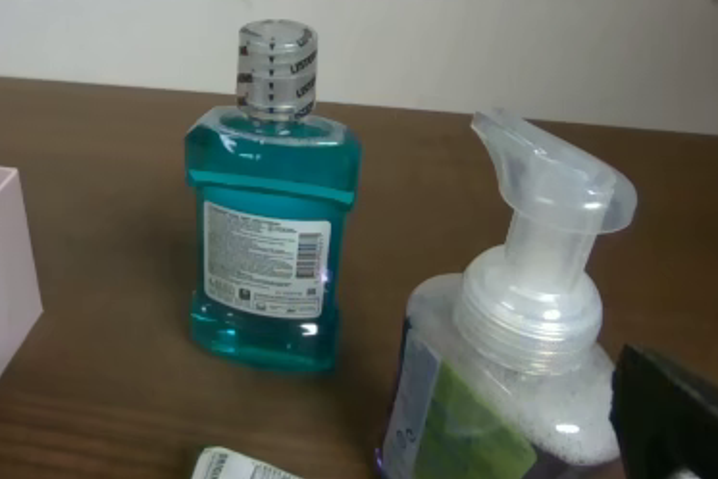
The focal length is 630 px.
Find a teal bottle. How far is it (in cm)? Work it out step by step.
Location: (270, 156)
Edge pixels: (189, 183), (352, 204)
Apparent size = √((352 - 189)² + (204 - 183)²) = 164 px
Physical size ≈ 7.1 cm
Distance from the camera = focal length × physical size / apparent size = 630 × 7.1 / 164 = 27.3 cm
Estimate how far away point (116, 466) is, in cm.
27.1
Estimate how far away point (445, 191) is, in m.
0.49
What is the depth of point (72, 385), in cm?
30.9
